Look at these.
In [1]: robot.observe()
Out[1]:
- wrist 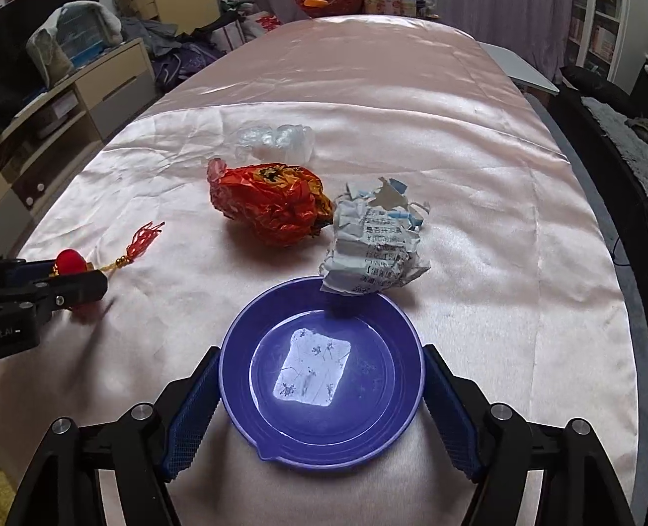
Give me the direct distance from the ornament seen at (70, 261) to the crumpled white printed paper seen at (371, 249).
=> That's roughly 177 millimetres.
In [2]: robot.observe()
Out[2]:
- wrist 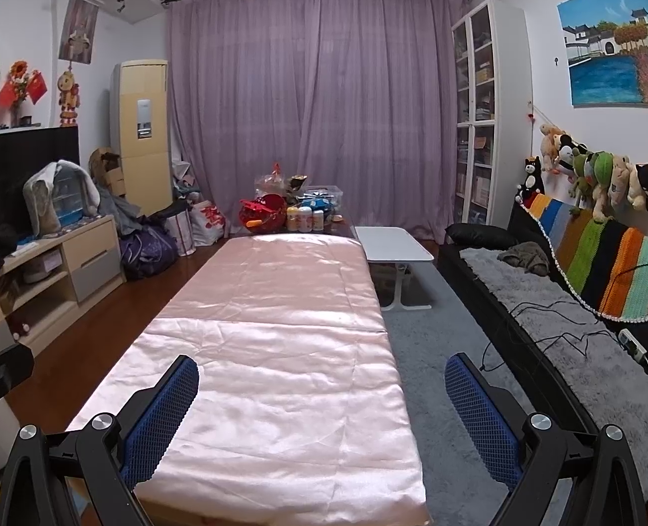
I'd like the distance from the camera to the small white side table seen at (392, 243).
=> 1597 millimetres from the camera.
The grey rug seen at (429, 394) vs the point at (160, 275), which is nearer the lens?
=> The grey rug seen at (429, 394) is the nearer one.
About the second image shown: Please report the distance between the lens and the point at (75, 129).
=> The camera is 1448 millimetres from the point at (75, 129).
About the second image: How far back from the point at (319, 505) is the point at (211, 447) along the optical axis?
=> By about 71 millimetres.
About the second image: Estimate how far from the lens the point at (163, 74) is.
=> That's 1902 millimetres.
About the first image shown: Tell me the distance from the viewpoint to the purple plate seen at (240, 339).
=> 116 millimetres or so.
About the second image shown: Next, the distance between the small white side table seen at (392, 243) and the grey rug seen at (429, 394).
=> About 870 millimetres.
